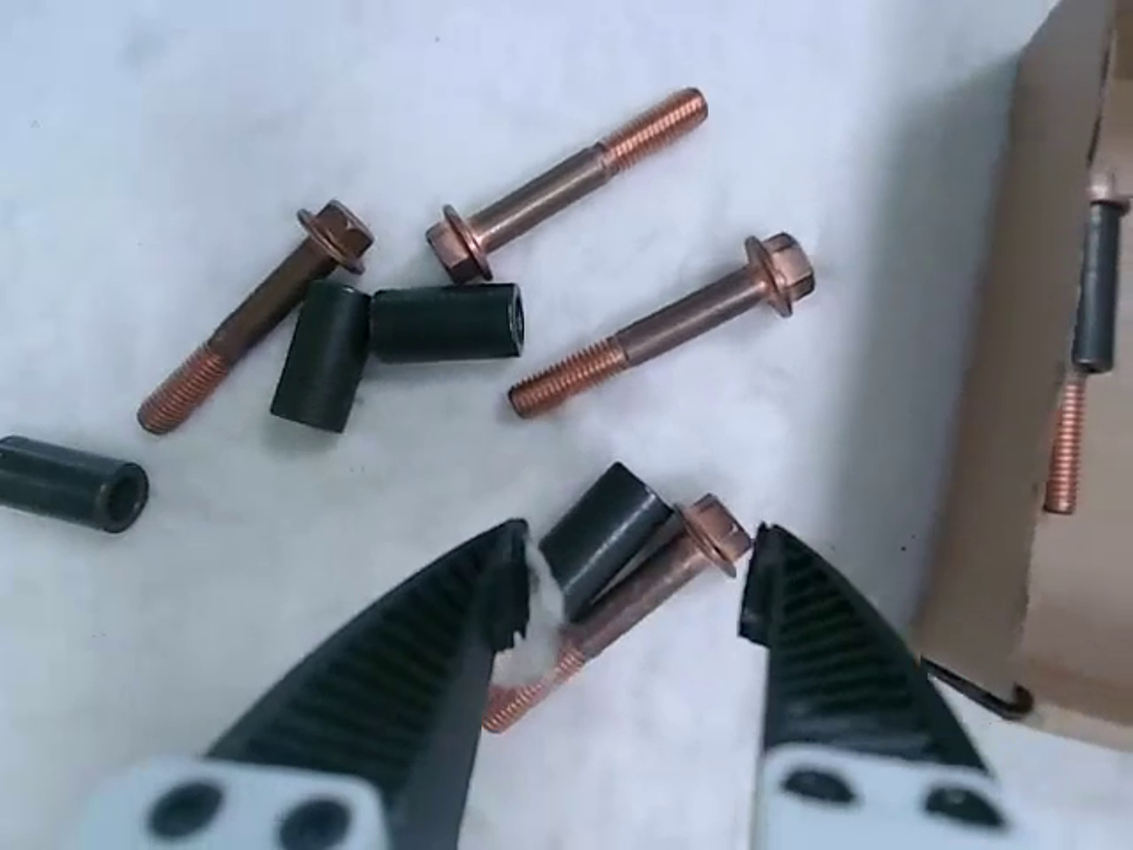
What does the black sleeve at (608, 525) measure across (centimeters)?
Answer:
1.7 centimeters
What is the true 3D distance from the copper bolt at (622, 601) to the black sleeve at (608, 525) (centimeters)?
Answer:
1.8 centimeters
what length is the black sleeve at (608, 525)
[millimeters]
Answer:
28 millimeters
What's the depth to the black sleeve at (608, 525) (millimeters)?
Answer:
171 millimeters
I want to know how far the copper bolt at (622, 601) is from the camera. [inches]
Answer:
6.9 inches
